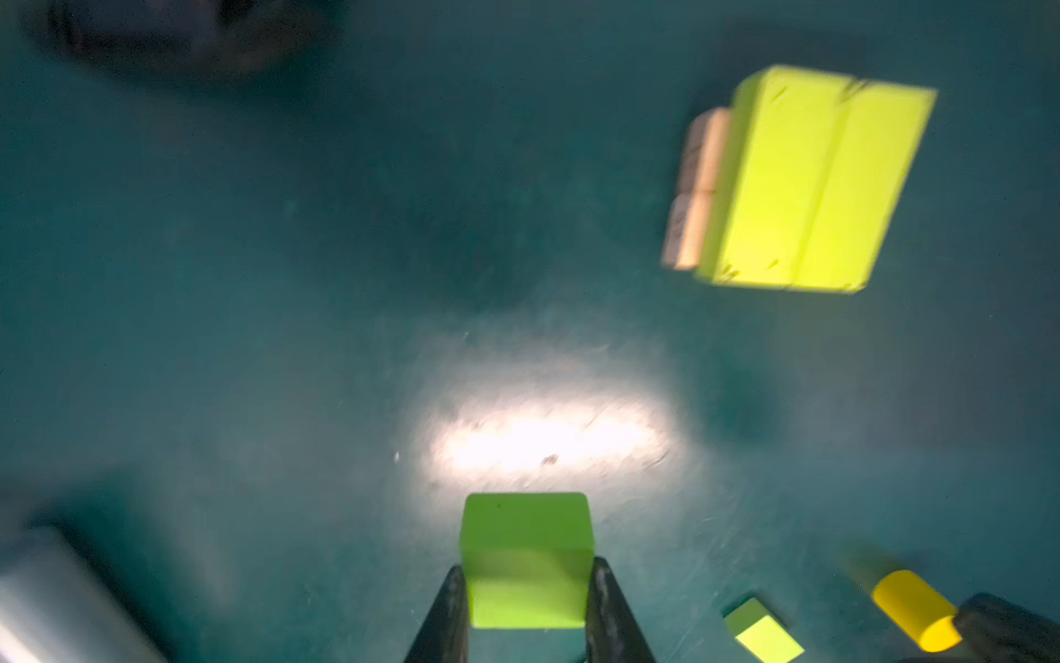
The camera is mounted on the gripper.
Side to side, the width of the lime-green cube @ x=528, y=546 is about 1.2 inches.
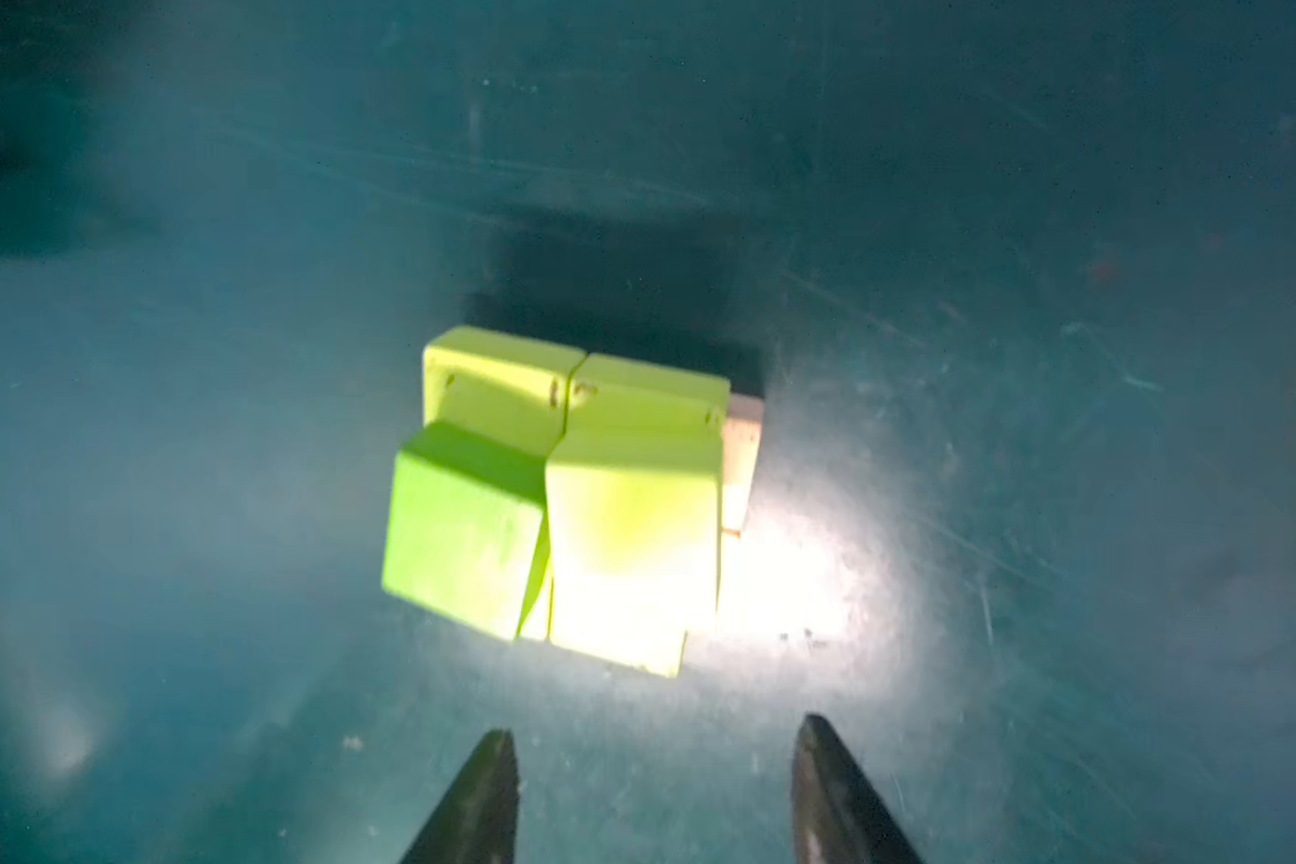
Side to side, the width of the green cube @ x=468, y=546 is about 1.2 inches.
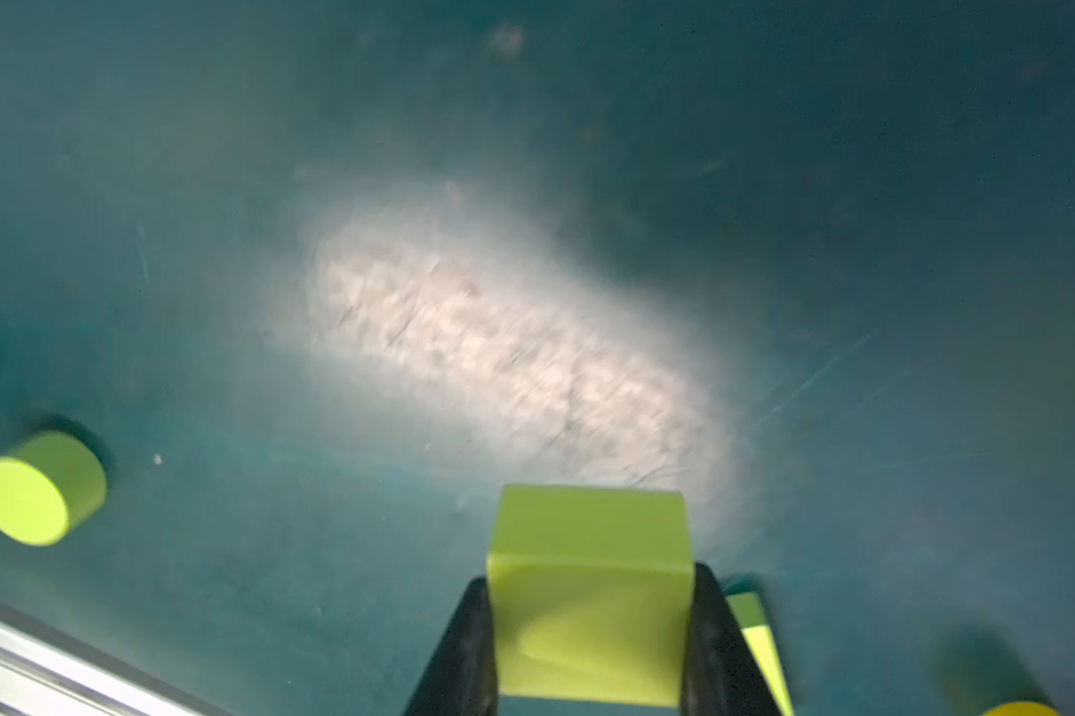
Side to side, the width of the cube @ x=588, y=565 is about 1.1 inches.
